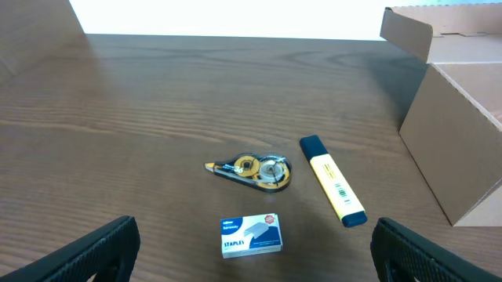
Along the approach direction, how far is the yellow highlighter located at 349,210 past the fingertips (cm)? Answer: The axial distance from the jaws to the yellow highlighter located at 349,210 is 12 centimetres.
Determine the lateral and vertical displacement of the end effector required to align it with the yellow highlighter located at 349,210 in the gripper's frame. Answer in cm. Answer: The in-plane displacement from the gripper axis to the yellow highlighter located at 349,210 amounts to 9 centimetres to the right and 9 centimetres down.
